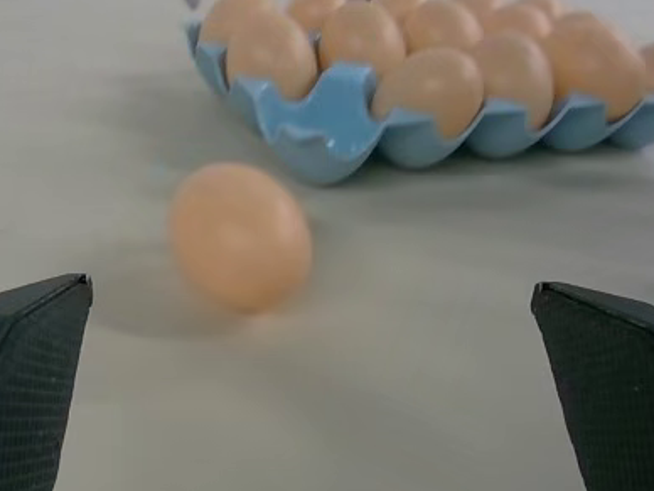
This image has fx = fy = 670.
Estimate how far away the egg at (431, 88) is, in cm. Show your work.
Physical size ≈ 4.1 cm
Edges: (386, 76), (482, 102)
Size in pixels = √((482 − 386)² + (102 − 76)²) = 99 px
Depth = focal length × physical size ÷ size in pixels = 670 × 4.1 ÷ 99 = 27.7 cm
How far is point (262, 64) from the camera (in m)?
0.282
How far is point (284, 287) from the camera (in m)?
0.183
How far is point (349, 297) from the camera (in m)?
0.210
